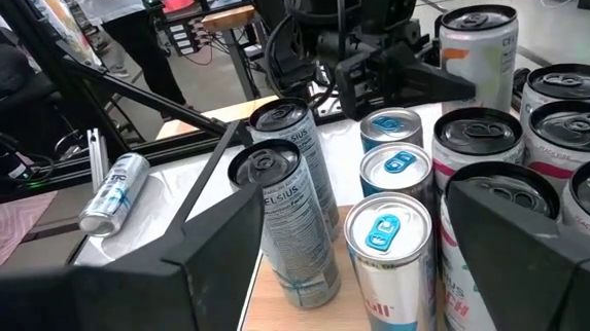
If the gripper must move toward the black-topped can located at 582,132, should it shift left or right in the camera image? right
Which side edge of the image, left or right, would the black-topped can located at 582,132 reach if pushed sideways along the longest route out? left
